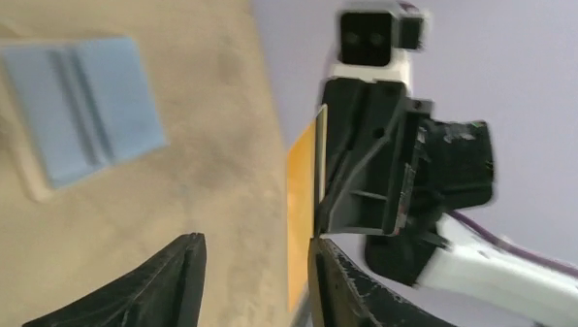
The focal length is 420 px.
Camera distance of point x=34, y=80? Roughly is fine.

27 centimetres.

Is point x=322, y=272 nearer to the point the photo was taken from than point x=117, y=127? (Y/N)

Y.

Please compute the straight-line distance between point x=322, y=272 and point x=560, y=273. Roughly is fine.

38 centimetres.

